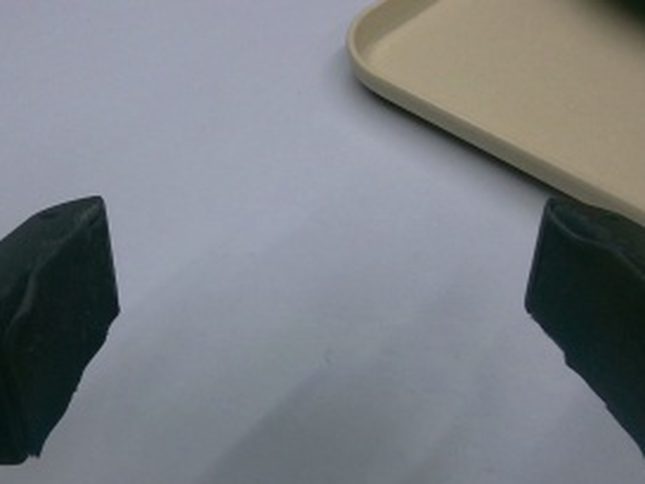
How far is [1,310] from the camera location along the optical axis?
6.3cm

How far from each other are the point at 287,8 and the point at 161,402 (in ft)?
0.67

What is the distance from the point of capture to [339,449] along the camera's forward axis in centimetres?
12.3

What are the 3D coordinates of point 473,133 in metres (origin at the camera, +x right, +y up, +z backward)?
(0.051, 0.037, -0.177)

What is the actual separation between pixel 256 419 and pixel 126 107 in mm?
149

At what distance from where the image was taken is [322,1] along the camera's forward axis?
0.26 metres

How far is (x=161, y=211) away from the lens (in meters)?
0.17

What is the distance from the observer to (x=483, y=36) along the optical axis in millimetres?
226

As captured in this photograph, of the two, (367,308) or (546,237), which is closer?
(546,237)

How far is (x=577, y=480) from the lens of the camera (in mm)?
118

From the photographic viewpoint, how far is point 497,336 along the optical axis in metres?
0.14

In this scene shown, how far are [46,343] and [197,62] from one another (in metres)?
0.19

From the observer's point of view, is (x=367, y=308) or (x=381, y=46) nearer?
(x=367, y=308)

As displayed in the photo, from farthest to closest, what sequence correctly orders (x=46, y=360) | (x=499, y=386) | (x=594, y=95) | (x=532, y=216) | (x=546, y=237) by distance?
(x=594, y=95)
(x=532, y=216)
(x=499, y=386)
(x=546, y=237)
(x=46, y=360)

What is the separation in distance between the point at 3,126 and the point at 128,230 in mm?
94

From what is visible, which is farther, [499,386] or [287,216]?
[287,216]

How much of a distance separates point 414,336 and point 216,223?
7.4 centimetres

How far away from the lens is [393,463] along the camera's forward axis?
0.397ft

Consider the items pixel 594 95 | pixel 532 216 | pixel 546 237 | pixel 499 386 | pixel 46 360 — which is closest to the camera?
pixel 46 360

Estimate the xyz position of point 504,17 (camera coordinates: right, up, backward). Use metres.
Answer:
(0.081, 0.100, -0.235)

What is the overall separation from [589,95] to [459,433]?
14.0 centimetres

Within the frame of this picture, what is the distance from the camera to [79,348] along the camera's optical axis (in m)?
0.08

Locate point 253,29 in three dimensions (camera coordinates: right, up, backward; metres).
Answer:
(-0.033, 0.103, -0.246)
